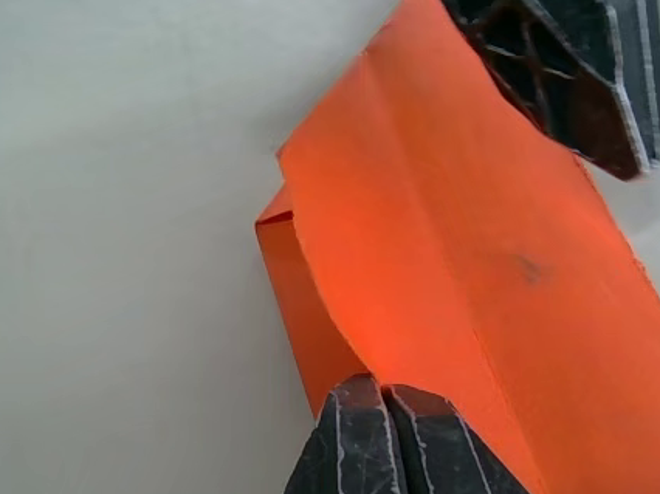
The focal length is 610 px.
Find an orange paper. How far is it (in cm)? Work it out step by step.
Location: (446, 254)
Edge pixels: (305, 389), (608, 211)
Size in the image = √((608 - 305)² + (389 - 211)²) = 351 px
Physical size ≈ 7.4 cm
Depth = focal length × physical size / size in the image = 610 × 7.4 / 351 = 12.9 cm
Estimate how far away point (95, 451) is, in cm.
11.6
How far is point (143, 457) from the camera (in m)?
0.12
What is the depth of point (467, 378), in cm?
11.4
